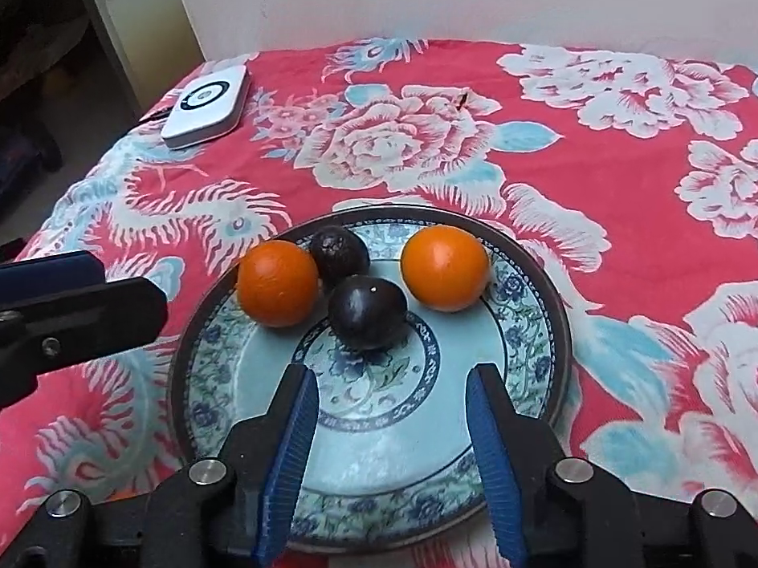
Vertical direction in the photo, the small orange near 444,264 to the blue patterned plate near 391,474: down.
In image terms, the vertical direction the blue patterned plate near 391,474 must move to reach the small dark fruit near 368,307 is up.
